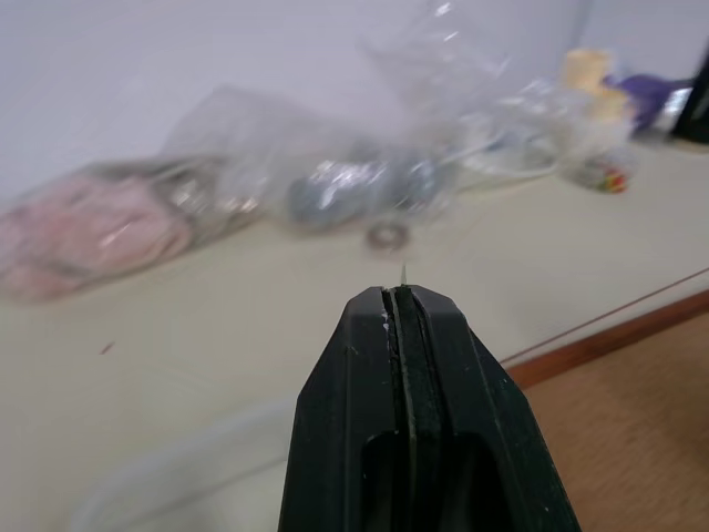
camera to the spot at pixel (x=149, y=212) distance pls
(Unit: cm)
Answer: Seen from the camera, the spot at pixel (x=149, y=212) lies at a depth of 37.9 centimetres.
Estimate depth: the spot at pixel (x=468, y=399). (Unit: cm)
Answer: In this image, the depth of the spot at pixel (x=468, y=399) is roughly 6.1 centimetres.
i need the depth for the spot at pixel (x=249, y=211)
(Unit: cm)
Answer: The depth of the spot at pixel (x=249, y=211) is 41.6 centimetres.
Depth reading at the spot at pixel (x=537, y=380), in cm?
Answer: The depth of the spot at pixel (x=537, y=380) is 29.8 centimetres.
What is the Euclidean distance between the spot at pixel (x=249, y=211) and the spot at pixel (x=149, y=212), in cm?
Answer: The distance of the spot at pixel (x=249, y=211) from the spot at pixel (x=149, y=212) is about 8.8 centimetres.
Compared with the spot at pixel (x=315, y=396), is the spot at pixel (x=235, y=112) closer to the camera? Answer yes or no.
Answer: No
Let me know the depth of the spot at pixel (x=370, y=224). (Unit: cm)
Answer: Seen from the camera, the spot at pixel (x=370, y=224) lies at a depth of 45.4 centimetres.
